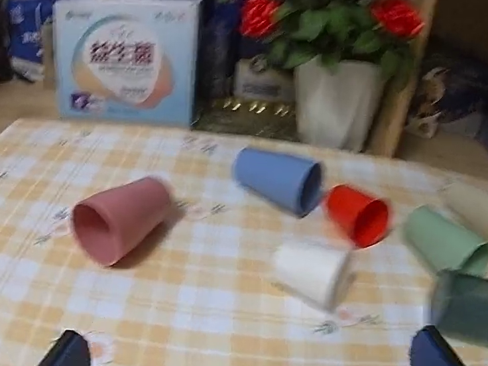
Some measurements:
[request] Next: the teal cup @ x=440, y=243 or the white cup @ x=315, y=272, which is closer to the camera? Reply in plain English.
[reply] Between the white cup @ x=315, y=272 and the teal cup @ x=440, y=243, the nearer to the camera turns out to be the white cup.
